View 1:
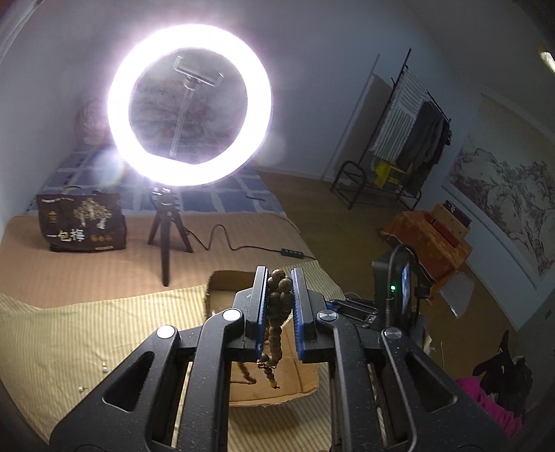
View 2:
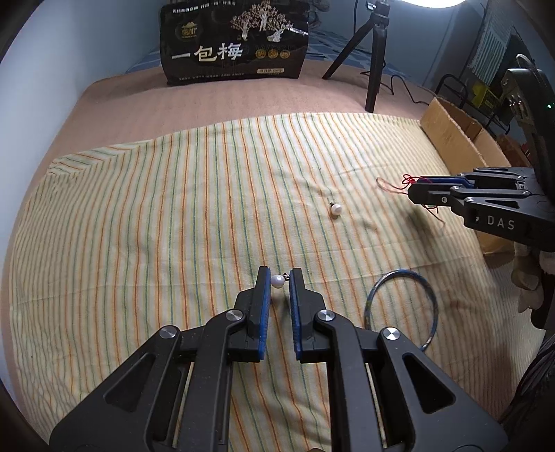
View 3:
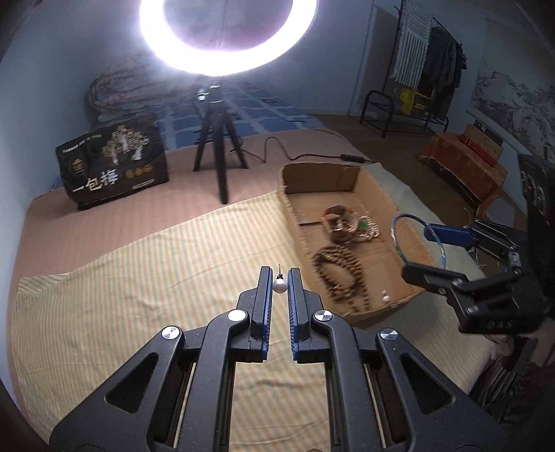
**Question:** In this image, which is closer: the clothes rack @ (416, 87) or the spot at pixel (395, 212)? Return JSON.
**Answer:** {"answer": "spot at pixel (395, 212)"}

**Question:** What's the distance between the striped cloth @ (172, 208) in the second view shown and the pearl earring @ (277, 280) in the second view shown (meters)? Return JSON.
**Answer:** {"answer_m": 0.10}

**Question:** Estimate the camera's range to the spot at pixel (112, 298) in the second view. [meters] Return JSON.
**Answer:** {"answer_m": 0.11}

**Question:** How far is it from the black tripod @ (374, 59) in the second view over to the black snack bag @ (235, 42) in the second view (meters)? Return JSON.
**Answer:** {"answer_m": 0.22}

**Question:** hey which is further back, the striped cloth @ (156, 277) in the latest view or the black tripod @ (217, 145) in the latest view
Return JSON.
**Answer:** {"answer": "black tripod"}

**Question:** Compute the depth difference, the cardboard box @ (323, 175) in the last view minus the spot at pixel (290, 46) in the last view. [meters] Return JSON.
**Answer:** {"answer_m": 0.14}

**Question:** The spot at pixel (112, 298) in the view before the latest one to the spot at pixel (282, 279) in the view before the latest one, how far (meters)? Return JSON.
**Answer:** {"answer_m": 0.12}

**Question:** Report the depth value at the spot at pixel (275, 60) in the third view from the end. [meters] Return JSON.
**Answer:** {"answer_m": 1.32}

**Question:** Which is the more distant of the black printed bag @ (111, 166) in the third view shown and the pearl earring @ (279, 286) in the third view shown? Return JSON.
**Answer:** {"answer": "black printed bag"}

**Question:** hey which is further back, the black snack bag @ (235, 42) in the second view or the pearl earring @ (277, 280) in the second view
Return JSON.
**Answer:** {"answer": "black snack bag"}

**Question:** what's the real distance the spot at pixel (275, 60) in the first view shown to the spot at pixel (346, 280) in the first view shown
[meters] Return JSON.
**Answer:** {"answer_m": 1.63}

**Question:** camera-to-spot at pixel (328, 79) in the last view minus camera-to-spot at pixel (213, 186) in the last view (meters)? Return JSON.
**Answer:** {"answer_m": 1.21}

